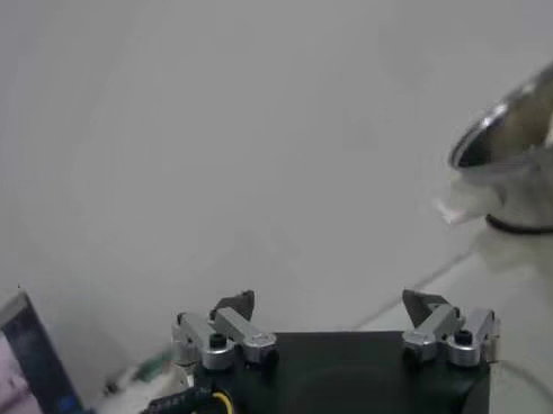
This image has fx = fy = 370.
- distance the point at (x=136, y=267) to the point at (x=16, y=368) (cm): 28.3
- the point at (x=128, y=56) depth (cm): 70.2
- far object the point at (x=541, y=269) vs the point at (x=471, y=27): point at (x=471, y=27)
